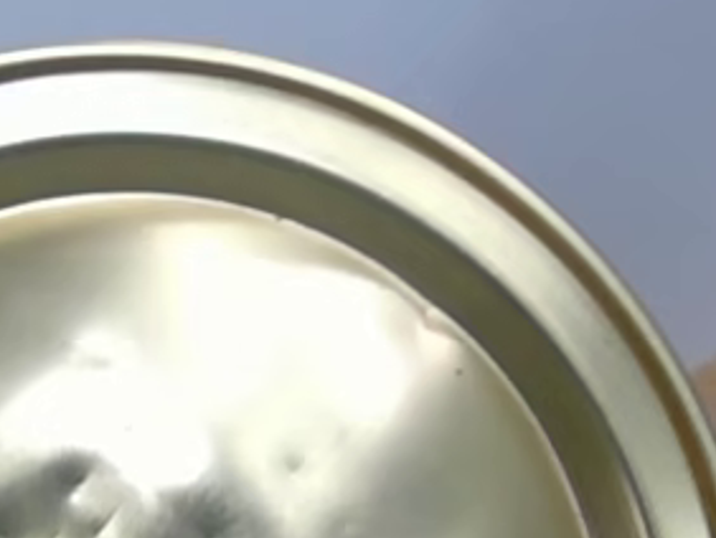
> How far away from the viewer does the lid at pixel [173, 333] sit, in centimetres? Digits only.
14.6
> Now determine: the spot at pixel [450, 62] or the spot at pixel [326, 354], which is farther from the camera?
spot at pixel [450, 62]
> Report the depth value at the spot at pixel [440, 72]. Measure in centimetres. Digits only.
36.2
